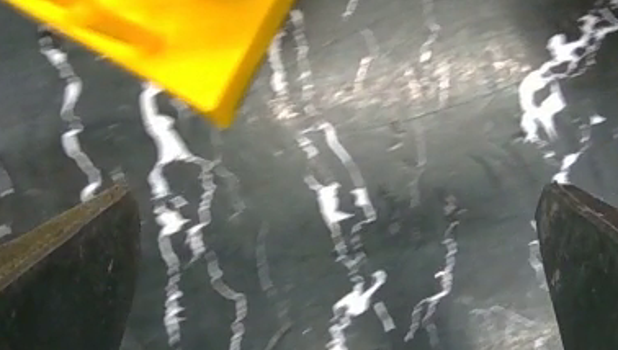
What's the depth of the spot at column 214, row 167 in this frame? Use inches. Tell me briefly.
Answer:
Maybe 11.4 inches.
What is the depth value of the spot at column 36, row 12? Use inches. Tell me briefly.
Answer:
Somewhere near 11.1 inches.
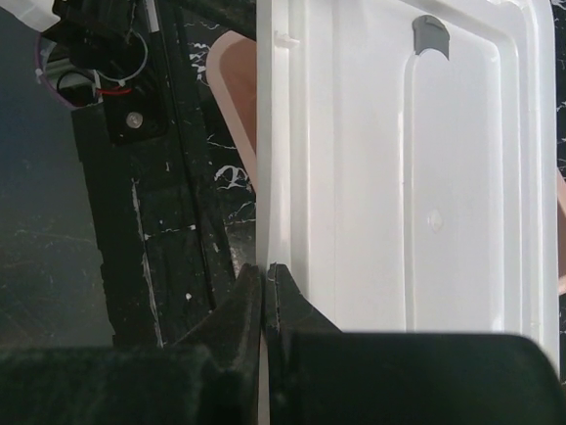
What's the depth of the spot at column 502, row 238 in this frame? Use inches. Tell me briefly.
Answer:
Maybe 8.9 inches.
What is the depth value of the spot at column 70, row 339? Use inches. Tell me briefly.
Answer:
Somewhere near 18.7 inches.
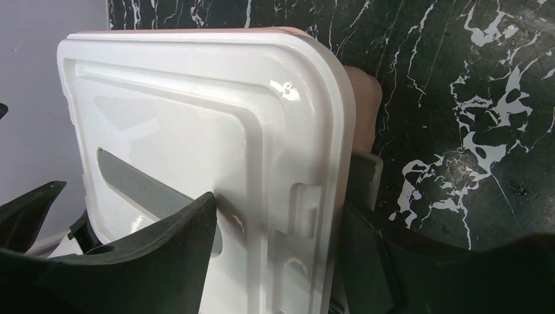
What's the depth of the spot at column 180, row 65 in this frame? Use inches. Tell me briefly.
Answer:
Maybe 5.6 inches.
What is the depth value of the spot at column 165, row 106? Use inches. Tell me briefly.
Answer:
Somewhere near 6.5 inches.
